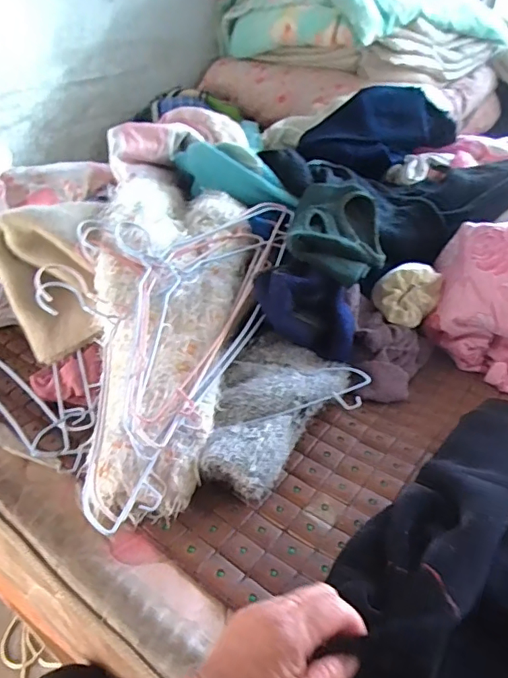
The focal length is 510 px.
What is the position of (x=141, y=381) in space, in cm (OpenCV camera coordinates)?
(-12.4, 4.7, 56.6)

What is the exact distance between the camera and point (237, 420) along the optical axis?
58.0 cm

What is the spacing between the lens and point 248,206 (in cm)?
78.0

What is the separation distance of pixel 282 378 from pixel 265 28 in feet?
3.394

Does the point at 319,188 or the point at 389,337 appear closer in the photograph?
the point at 389,337

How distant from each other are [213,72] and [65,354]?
105.0 centimetres

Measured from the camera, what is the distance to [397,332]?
2.324ft

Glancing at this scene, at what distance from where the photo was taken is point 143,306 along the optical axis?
24.73 inches

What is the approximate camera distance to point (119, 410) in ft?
1.849

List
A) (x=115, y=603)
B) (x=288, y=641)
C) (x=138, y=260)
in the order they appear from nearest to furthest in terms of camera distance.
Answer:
(x=288, y=641)
(x=115, y=603)
(x=138, y=260)

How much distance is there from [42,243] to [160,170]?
10.04 inches

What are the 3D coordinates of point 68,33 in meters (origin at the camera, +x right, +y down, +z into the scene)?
(-0.392, -0.646, 1.085)

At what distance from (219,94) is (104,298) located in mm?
932

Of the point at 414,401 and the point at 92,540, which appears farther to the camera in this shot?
the point at 414,401

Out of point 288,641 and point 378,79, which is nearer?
point 288,641

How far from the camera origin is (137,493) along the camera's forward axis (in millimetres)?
507

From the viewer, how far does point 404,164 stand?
1.004 meters

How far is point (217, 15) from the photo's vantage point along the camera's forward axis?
4.462 feet

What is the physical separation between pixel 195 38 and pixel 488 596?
4.576 feet

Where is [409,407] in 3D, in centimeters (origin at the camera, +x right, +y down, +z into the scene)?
(20.7, 9.1, 68.4)

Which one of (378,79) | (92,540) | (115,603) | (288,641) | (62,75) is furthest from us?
(378,79)

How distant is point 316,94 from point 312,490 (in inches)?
40.95

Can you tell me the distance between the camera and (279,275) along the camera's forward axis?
2.074ft
